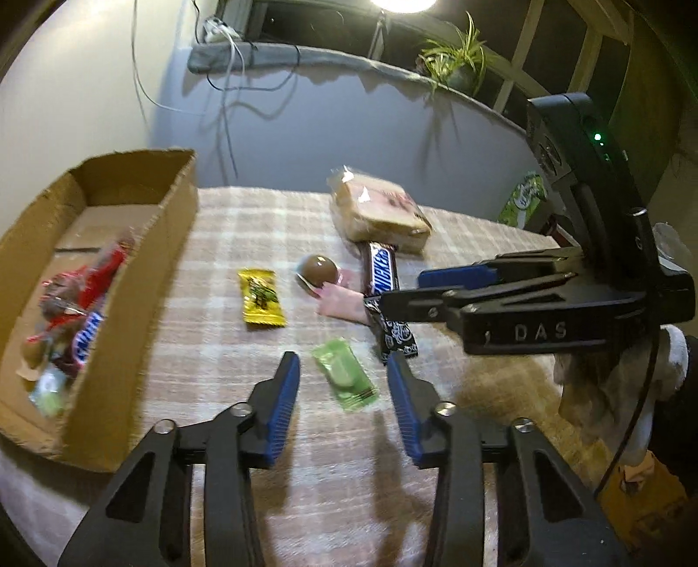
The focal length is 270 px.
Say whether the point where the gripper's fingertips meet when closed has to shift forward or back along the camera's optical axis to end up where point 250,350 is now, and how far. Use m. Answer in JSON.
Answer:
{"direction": "forward", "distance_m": 0.025}

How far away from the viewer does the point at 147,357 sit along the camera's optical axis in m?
0.130

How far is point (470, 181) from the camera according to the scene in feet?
2.566

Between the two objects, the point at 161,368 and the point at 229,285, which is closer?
the point at 161,368

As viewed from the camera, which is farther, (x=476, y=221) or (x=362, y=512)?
(x=476, y=221)

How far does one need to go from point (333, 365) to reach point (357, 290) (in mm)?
70

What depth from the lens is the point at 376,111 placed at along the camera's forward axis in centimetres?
57.3

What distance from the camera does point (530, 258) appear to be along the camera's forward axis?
14.1 centimetres

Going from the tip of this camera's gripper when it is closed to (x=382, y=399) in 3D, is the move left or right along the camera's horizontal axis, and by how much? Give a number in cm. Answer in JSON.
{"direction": "right", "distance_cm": 2.4}

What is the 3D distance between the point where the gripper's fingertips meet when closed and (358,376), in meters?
0.035

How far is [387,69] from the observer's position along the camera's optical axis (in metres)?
0.481

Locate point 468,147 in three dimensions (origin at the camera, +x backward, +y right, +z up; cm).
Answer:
(-68.5, 38.8, 44.3)

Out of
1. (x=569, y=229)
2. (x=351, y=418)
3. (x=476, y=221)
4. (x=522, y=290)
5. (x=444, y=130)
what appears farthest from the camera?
(x=569, y=229)

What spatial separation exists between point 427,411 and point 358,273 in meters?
0.157

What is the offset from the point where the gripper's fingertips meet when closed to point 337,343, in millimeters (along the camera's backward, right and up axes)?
(-44, -4, 0)

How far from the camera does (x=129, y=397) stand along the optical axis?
0.335ft

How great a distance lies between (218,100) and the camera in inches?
18.27

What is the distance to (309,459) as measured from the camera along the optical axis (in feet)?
0.389

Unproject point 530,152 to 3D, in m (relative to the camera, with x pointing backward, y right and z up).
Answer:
(-0.709, 0.680, 0.501)

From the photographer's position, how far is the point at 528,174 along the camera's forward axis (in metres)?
0.757

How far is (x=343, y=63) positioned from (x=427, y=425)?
685 millimetres

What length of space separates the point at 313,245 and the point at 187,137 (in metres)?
0.567

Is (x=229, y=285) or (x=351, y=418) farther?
(x=229, y=285)

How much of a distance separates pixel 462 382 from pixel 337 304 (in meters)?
0.109

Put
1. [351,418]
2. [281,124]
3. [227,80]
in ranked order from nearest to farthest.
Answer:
[351,418], [227,80], [281,124]

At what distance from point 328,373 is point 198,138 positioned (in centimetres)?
66.2

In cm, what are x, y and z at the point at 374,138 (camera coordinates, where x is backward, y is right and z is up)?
(-62.9, 8.1, 40.2)
